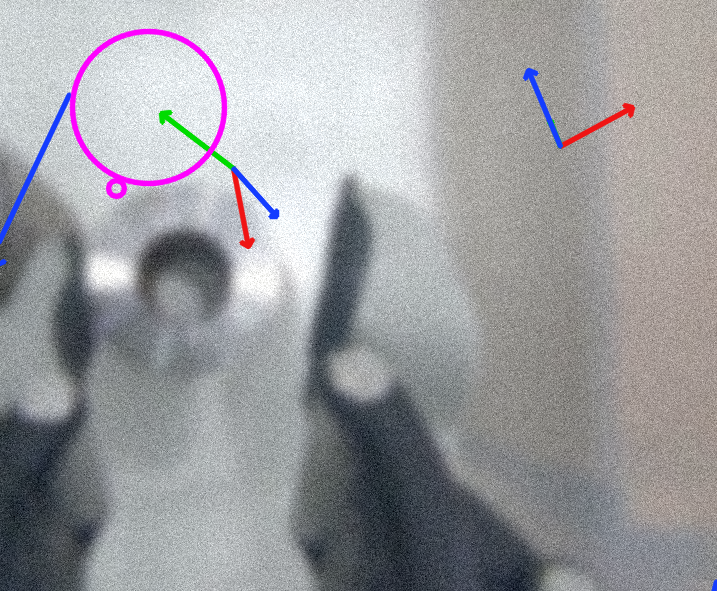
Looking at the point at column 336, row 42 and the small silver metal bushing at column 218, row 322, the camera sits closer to the small silver metal bushing at column 218, row 322.
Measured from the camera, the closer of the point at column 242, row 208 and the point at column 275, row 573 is the point at column 242, row 208.
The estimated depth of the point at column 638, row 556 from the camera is 0.113 meters.
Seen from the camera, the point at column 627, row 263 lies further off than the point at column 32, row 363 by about 0.025 meters.
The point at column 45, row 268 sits 0.103 meters from the camera.
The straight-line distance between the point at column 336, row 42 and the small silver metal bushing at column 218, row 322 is 0.104 meters.
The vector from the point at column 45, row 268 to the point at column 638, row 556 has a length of 0.110 meters.
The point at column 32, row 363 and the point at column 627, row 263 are 0.100 meters apart.
